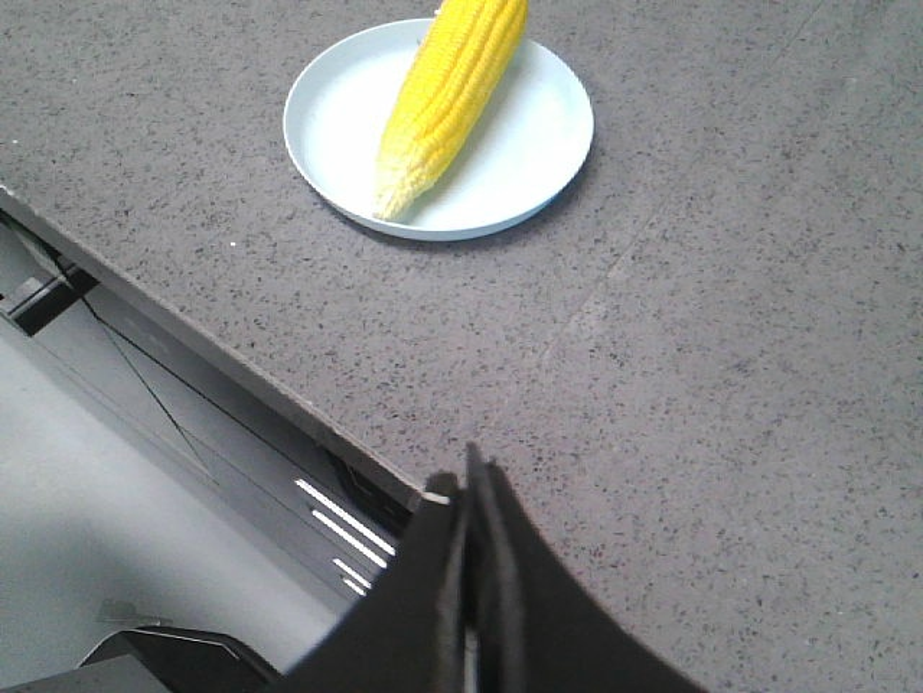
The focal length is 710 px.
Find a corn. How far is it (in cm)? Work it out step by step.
Location: (466, 51)
Opposite edges: (404, 83), (475, 121)
Apparent size = sqrt((475 - 404)**2 + (121 - 83)**2) = 81 px
Real size ~ 4.5 cm
Depth = focal length * real size / apparent size = 710 * 4.5 / 81 = 39.4 cm
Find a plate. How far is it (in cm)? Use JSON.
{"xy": [527, 145], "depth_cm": 44.1}
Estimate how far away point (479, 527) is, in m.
0.093
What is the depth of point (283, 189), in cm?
41.8
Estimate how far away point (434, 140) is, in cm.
38.7
